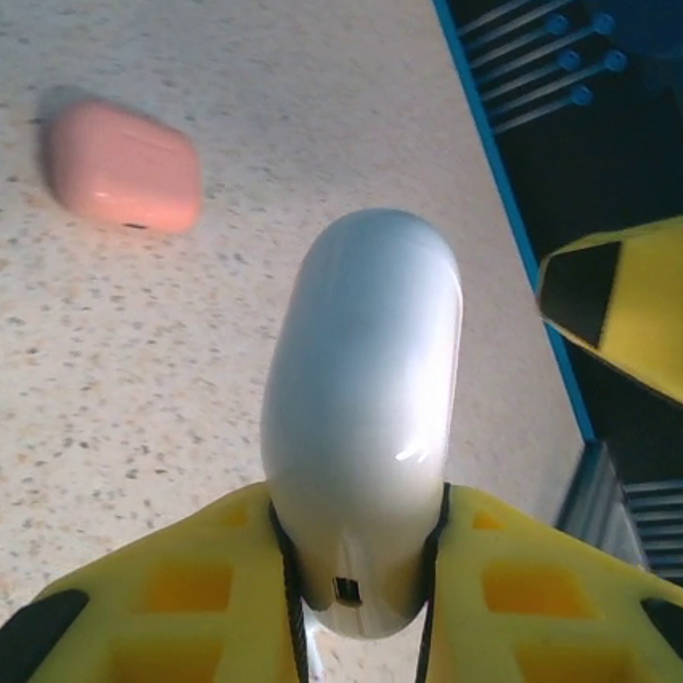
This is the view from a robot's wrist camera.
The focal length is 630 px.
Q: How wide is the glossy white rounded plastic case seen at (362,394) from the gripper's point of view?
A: 2.0cm
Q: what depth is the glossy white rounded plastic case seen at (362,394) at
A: 6.3cm
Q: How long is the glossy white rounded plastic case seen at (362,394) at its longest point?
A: 5.5cm
